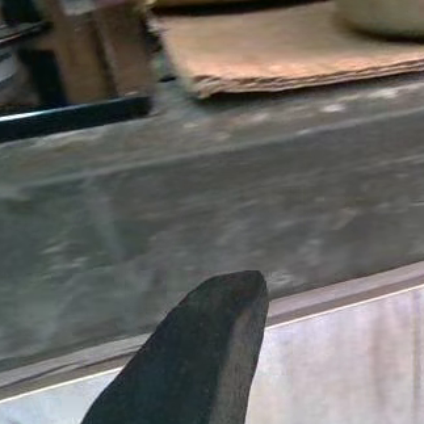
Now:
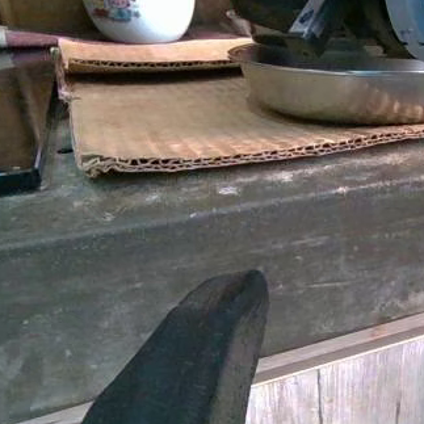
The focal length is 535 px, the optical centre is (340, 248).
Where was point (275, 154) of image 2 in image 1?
[376, 70]
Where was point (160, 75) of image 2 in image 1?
[241, 4]
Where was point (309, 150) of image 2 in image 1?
[411, 65]
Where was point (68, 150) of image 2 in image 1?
[170, 78]
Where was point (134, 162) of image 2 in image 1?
[242, 81]
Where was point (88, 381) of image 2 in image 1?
hidden
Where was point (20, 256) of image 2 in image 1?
[146, 174]
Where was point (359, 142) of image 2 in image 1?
out of view
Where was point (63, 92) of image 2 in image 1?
[153, 25]
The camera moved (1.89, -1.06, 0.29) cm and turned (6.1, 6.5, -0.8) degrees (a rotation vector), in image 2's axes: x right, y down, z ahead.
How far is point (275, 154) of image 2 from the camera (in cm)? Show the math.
In image 1: (376, 70)
Lens distortion: small
Corrected for the turn = (376, 70) rotated by (-6.1, -6.5, 0.8) degrees = (317, 132)
Shift in x = 317 - 275 = 42 px
Pixels from centre = 317 - 340 = -23 px
Depth = (focal length * move right - pixels from centre * move ahead) / shift = (535 * 1.89 - (-23) * 0.29) / 42 = (1011.15 - (-6.67)) / 42 = 1017.82 / 42 = 24.2 cm
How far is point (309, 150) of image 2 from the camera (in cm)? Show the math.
In image 1: (411, 65)
Lens distortion: small
Corrected for the turn = (411, 65) rotated by (-6.1, -6.5, 0.8) degrees = (351, 128)
Shift in x = 351 - 309 = 42 px
Pixels from centre = 351 - 340 = 11 px
Depth = (focal length * move right - pixels from centre * move ahead) / shift = (535 * 1.89 - 11 * 0.29) / 42 = (1011.15 - 3.19) / 42 = 1007.96 / 42 = 24.0 cm
